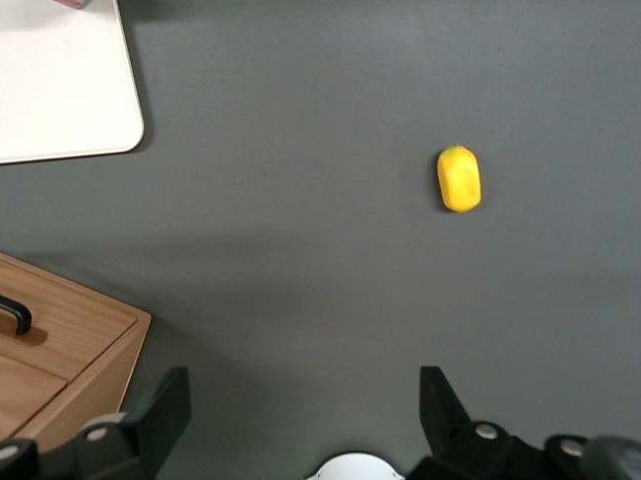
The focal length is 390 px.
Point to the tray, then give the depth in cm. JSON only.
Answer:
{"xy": [66, 87], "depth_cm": 48.6}

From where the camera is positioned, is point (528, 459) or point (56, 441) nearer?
point (528, 459)

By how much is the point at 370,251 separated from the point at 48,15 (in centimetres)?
48.7

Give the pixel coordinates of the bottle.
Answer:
(71, 1)

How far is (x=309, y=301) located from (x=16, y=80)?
1.536 feet

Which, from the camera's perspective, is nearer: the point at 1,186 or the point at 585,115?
the point at 585,115

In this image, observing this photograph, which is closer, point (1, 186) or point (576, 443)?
point (576, 443)

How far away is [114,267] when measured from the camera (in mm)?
559

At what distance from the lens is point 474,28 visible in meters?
0.454

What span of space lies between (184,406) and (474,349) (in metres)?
0.533

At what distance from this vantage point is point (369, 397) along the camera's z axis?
2.007ft

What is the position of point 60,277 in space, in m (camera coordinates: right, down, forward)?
(-0.376, 0.054, 0.564)

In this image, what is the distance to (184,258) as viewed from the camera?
0.551 meters

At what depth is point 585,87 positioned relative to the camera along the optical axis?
1.540ft

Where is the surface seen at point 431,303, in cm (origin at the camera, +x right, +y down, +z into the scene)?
(15.9, 9.2, 56.1)

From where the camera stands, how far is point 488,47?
459mm

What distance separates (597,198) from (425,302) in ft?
0.873

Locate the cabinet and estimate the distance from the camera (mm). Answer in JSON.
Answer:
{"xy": [66, 362], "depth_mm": 435}

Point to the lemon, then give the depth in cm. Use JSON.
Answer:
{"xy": [459, 179], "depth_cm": 46.5}

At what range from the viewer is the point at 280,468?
65.9 centimetres

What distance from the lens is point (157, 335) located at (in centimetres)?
58.9
